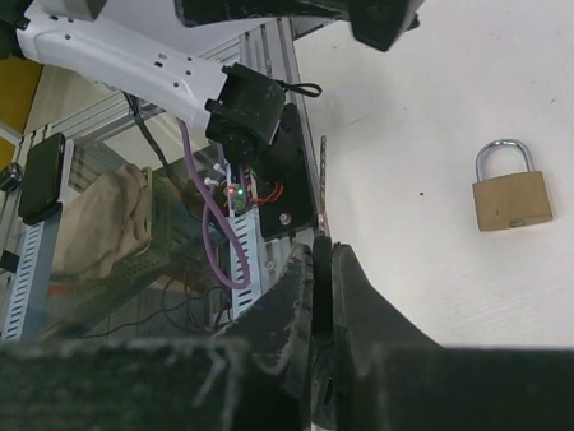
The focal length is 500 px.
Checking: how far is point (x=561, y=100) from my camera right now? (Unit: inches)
19.4
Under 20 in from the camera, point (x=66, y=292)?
no
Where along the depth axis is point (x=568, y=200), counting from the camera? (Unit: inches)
17.4
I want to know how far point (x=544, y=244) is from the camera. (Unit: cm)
43.5
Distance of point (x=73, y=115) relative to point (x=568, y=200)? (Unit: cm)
84.2
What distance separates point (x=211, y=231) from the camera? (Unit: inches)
25.2
